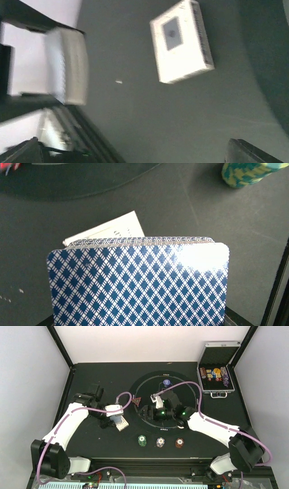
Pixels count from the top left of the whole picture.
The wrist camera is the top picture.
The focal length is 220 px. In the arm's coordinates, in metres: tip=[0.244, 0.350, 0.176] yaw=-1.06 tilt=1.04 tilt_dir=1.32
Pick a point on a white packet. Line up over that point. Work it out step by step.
White packet: at (182, 40)
Spot straight below the gripper: (279, 131)
Offset right in the image ≈ -0.087 m
Offset up in the image ≈ 0.103 m
Image right, in the arm's axes = (cos(yaw), sin(yaw)) = (cos(-1.06), sin(-1.06)) = (0.489, -0.872)
Image up, in the arm's axes = (-sin(yaw), cos(yaw)) = (0.872, 0.489)
Move = offset right × image right + offset up × image up = -0.087 × (0.489, -0.872) + 0.103 × (0.872, 0.489) = (0.047, 0.126) m
Goal = tip + move = (0.244, 0.350) + (0.047, 0.126) = (0.291, 0.476) m
Length of the move = √(0.047² + 0.126²) = 0.134 m
Lined up before the move (within 0.02 m)? 0.134 ≥ 0.02, so no
